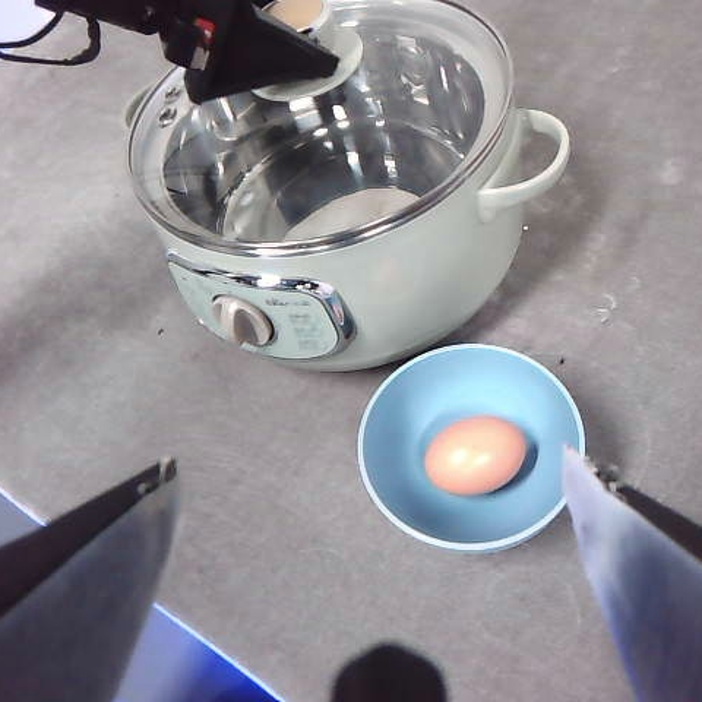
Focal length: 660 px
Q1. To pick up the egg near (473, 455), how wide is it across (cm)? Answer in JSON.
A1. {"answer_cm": 5.7}

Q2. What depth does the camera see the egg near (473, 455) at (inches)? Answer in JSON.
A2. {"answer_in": 14.4}

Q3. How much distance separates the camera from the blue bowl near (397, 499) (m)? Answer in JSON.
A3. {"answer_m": 0.363}

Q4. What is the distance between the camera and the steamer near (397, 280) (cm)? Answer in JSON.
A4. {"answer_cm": 36.5}

